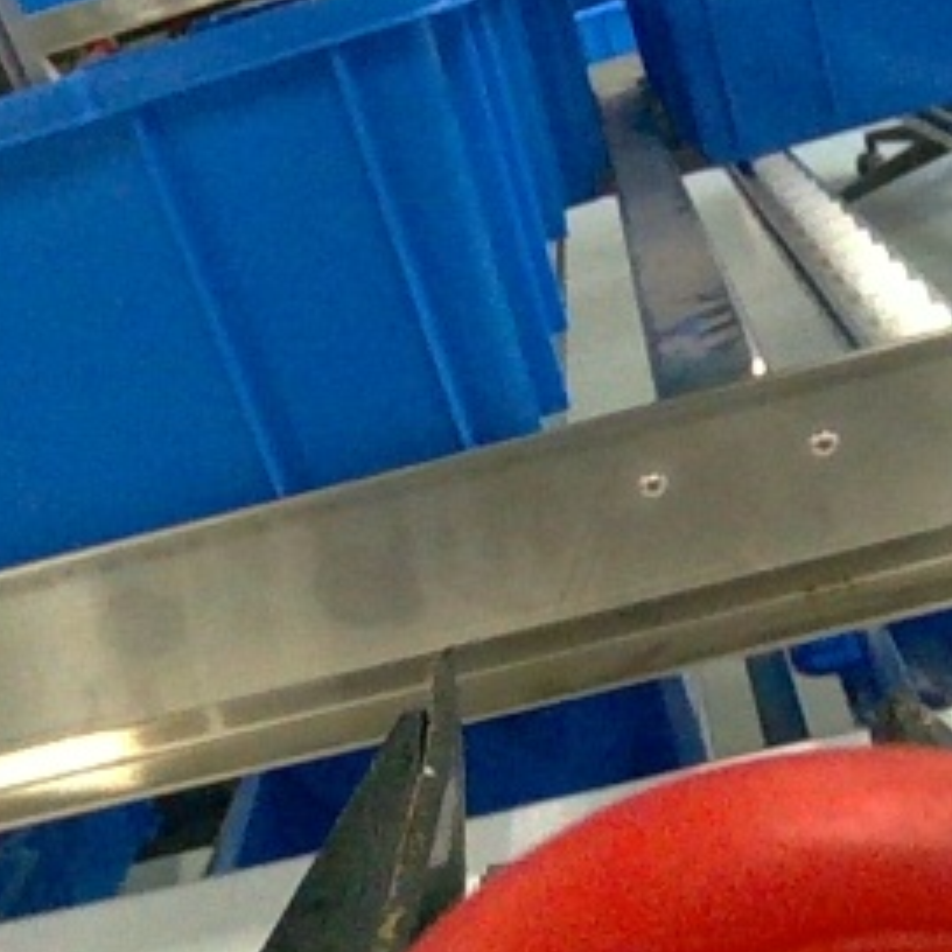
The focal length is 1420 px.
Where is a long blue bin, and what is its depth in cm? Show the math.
Position in the image: (201, 278)
Opposite edges: (0, 100), (124, 534)
Size in pixels = √((124 - 0)² + (534 - 100)²) = 451 px
True size ≈ 14.5 cm
Depth = focal length × true size / size in pixels = 1420 × 14.5 / 451 = 45.7 cm
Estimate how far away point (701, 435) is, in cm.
45.7
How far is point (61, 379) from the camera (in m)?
0.452
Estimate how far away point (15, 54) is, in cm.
108.2
